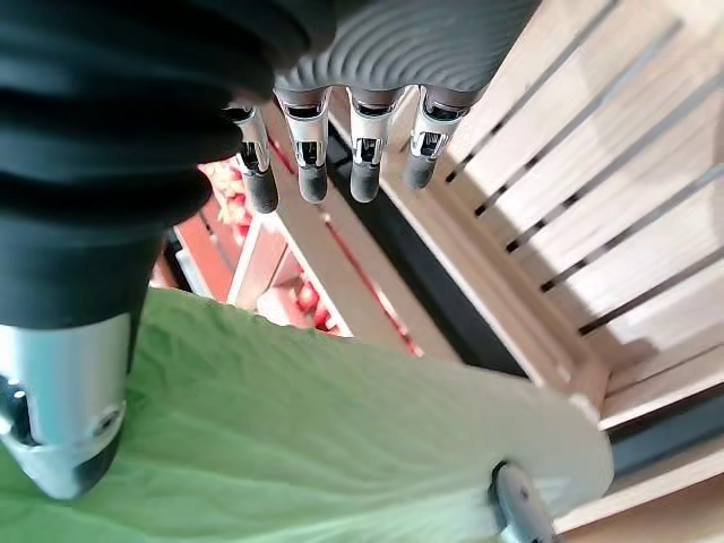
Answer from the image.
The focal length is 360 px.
(1) What's the distance from my viewpoint to the spot at x=695, y=195?
A. 431mm
B. 844mm
Solution: A
(2) Of the spot at x=191, y=526 and the spot at x=614, y=71, which has the smaller depth?
A. the spot at x=614, y=71
B. the spot at x=191, y=526
Solution: B
(3) Which is closest to the camera between the spot at x=77, y=508 and the spot at x=396, y=302?
A. the spot at x=77, y=508
B. the spot at x=396, y=302
Solution: A
(4) Depth to the spot at x=707, y=242, please.
A. 112mm
B. 219mm
C. 429mm
D. 57mm
Solution: C
